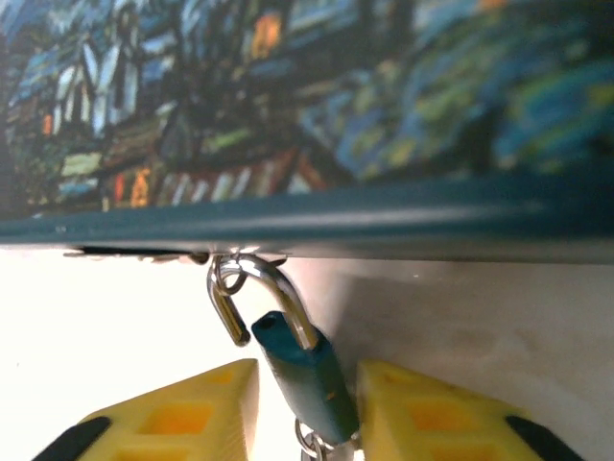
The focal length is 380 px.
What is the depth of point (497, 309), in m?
0.08
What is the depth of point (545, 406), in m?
0.08
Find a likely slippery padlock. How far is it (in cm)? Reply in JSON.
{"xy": [308, 374], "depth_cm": 7.5}
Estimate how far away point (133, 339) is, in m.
0.16
